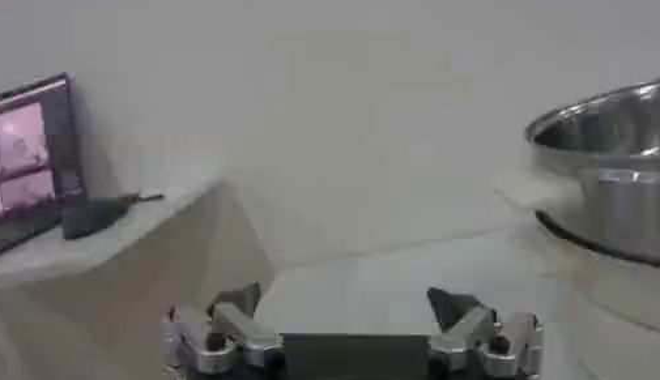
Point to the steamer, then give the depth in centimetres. 654,182, 26.2 cm
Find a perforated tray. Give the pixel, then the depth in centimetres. I can't tell, because I don't see any perforated tray.
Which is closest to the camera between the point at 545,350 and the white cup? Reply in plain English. I don't see the white cup anywhere in the frame.
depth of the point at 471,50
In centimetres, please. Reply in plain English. 66.1 cm.
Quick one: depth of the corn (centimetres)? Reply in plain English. The camera can't see the corn from here.
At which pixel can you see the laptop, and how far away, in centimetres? 7,157, 83.5 cm
